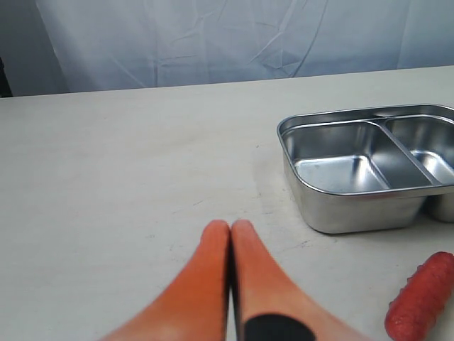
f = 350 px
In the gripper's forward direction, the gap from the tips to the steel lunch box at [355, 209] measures 17 cm.
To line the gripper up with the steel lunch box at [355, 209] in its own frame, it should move 11 cm right and 8 cm down.
